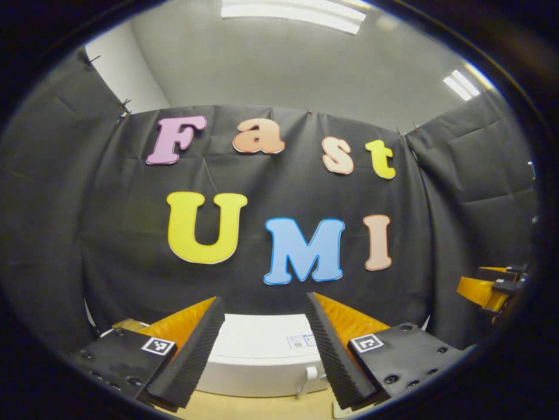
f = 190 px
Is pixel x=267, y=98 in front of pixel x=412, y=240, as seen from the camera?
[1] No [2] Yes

1

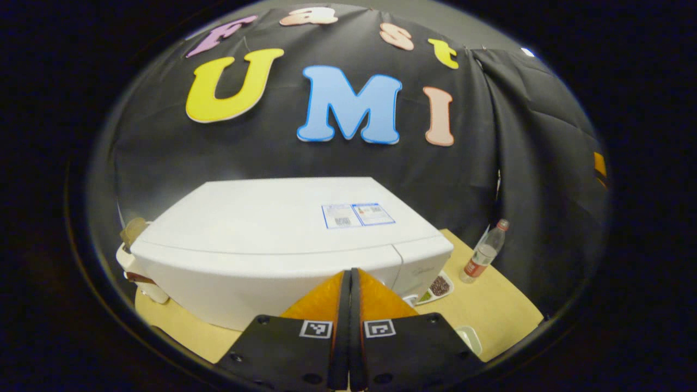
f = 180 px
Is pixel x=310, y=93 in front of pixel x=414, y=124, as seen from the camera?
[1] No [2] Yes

2

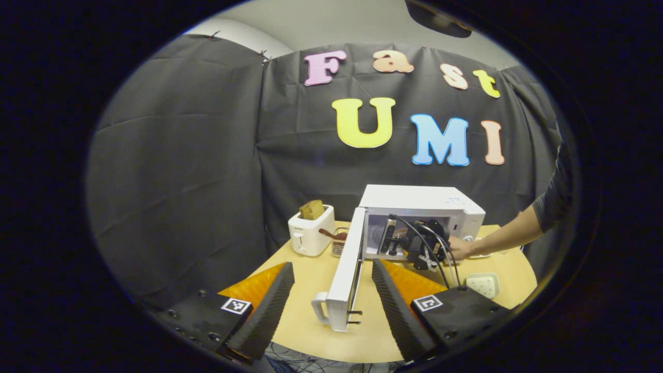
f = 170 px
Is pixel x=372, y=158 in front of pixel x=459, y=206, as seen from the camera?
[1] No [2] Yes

1

